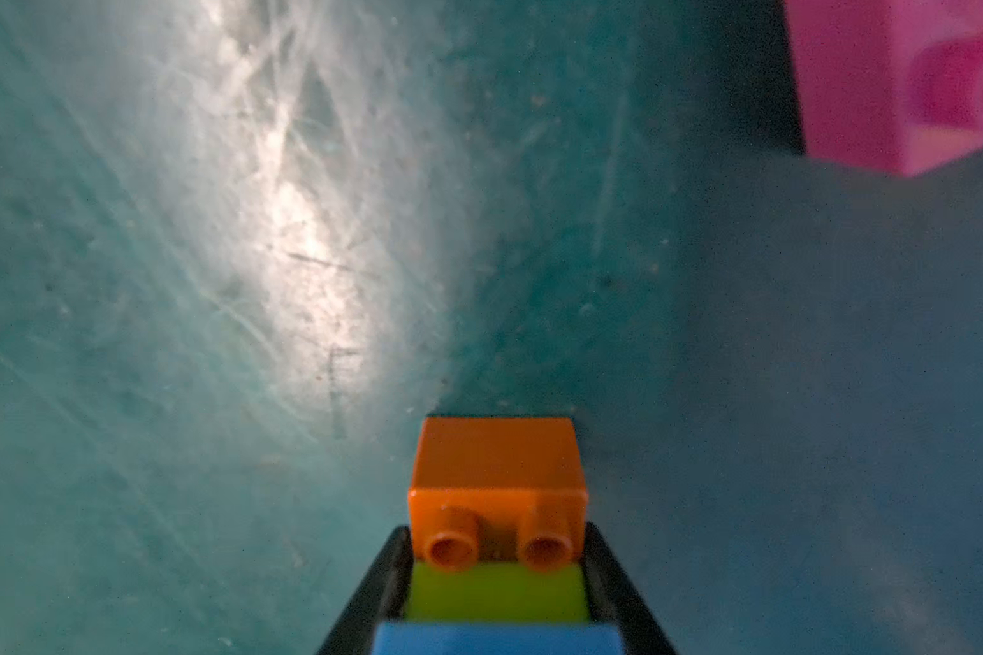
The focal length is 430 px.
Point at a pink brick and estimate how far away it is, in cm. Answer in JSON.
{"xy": [945, 48], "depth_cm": 5.0}
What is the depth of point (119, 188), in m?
0.07
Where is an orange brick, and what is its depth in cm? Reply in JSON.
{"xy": [499, 483], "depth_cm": 7.6}
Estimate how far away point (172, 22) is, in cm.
6.4
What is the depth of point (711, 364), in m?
0.09
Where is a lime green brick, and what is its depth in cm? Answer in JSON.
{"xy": [499, 592], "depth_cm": 7.6}
